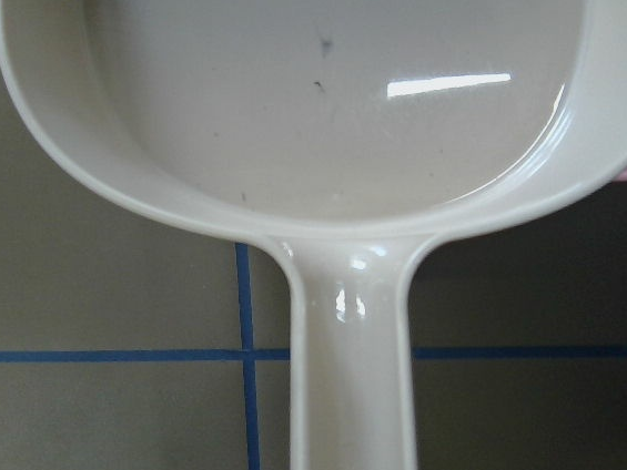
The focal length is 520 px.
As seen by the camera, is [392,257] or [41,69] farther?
[41,69]

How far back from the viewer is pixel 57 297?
1.469ft

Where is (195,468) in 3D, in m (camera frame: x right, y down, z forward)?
(-0.105, 0.210, 0.463)

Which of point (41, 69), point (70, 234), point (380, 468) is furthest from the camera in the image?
point (70, 234)

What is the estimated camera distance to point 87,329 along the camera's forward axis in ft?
1.48

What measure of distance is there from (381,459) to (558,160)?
0.385 ft

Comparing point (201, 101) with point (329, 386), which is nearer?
point (329, 386)

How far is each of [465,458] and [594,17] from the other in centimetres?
36.9

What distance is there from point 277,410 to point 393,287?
0.34 m

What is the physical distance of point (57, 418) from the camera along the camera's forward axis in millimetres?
467

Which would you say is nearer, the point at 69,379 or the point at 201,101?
the point at 201,101

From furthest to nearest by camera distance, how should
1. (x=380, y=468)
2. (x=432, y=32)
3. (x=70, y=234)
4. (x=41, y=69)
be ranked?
(x=70, y=234)
(x=432, y=32)
(x=41, y=69)
(x=380, y=468)

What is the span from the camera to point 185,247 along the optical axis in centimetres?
43.1

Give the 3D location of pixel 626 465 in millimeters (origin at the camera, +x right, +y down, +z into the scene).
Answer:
(261, 192, 431)

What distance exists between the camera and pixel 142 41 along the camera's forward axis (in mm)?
198

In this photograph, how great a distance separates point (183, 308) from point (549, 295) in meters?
0.30

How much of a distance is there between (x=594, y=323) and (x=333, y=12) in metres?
0.34

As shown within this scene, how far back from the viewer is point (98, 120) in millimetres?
188

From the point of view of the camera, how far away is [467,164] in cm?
19.3

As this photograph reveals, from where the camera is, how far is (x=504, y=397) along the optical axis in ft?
1.41

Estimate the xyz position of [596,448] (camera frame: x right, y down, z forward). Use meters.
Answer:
(0.236, 0.178, 0.430)

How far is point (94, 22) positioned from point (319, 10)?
86mm

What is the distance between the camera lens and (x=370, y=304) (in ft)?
0.45
